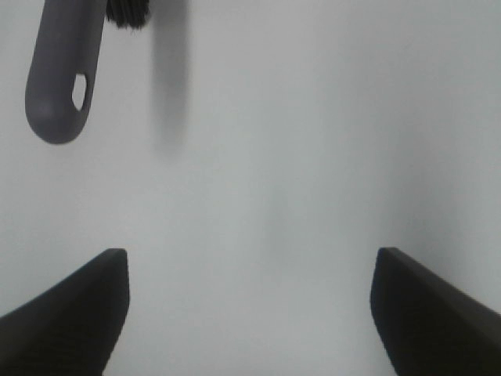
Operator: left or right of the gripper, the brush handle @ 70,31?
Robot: Left
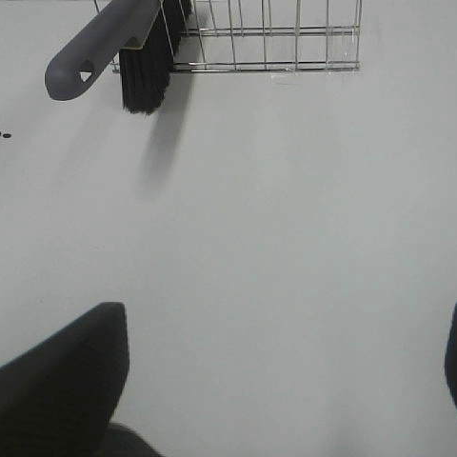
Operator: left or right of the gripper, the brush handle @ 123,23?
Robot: Left
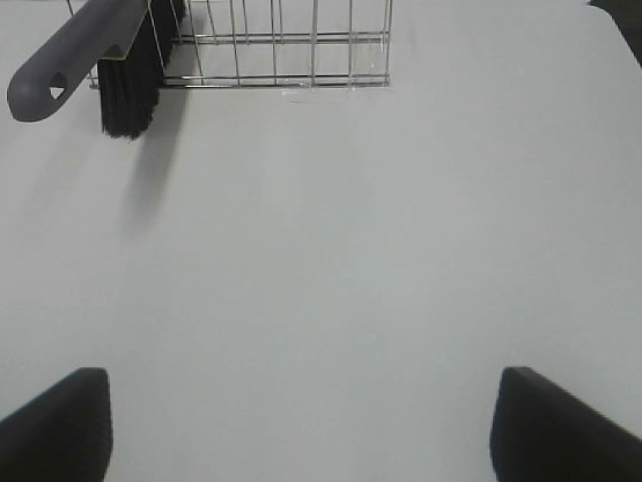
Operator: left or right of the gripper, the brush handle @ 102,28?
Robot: Left
